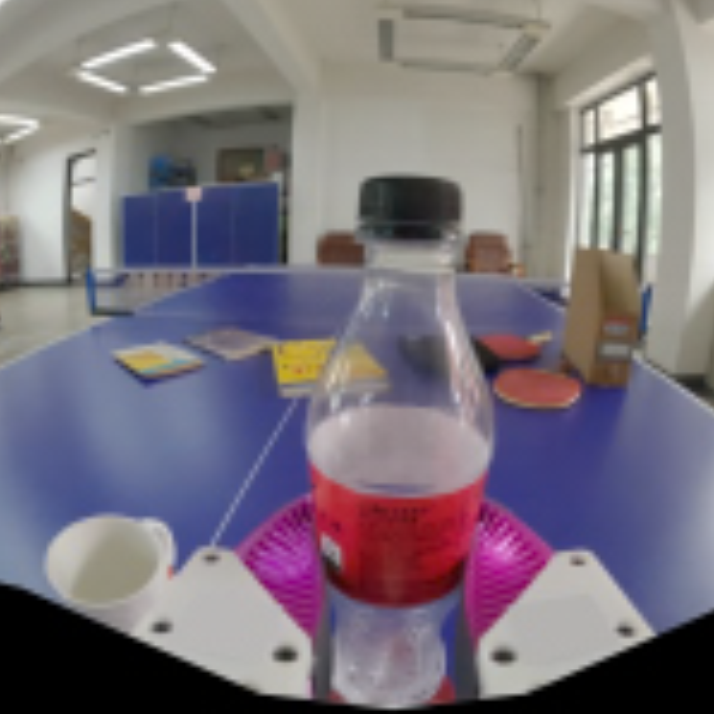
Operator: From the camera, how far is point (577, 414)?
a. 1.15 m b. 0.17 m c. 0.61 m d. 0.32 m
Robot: c. 0.61 m
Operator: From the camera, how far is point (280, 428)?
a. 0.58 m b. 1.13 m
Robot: a. 0.58 m
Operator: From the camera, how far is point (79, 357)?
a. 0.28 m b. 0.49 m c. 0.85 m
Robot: c. 0.85 m
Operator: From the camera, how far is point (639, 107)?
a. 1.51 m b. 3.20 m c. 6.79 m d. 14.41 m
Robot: b. 3.20 m
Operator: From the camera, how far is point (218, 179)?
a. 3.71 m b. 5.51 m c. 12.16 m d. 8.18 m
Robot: d. 8.18 m
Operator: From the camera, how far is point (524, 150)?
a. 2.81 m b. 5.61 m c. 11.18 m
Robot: b. 5.61 m
